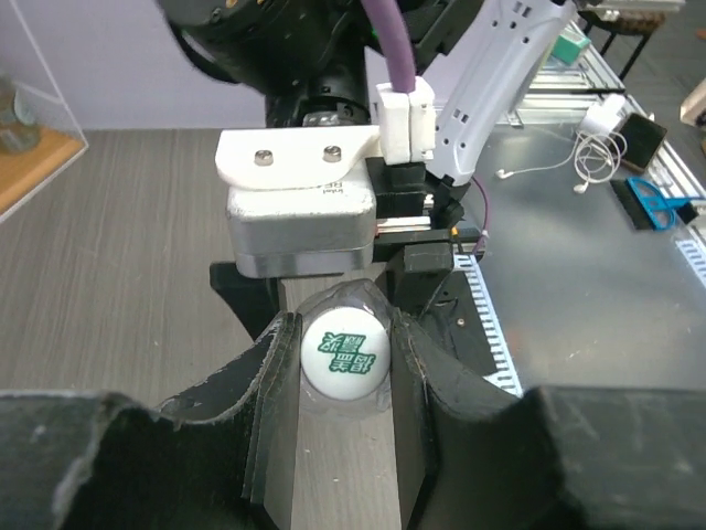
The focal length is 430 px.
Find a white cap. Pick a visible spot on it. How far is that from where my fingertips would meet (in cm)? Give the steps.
Where the fingertips would meet: at (344, 320), depth ≈ 14.9 cm
White cap: at (346, 342), depth ≈ 13.3 cm
Ahead = object depth − fingertip depth = 13.3 − 14.9 = -1.6 cm
Right of the fingertips ≈ 0.1 cm
Down from the fingertips ≈ 0.5 cm
Total distance = √(ahead² + right² + down²) = √((-1.6)² + 0.1² + 0.5²) = 1.7 cm
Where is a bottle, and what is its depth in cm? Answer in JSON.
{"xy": [18, 122], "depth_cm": 58.0}
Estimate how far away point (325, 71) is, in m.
0.196
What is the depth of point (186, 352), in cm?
49.1
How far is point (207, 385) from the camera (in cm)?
8.3
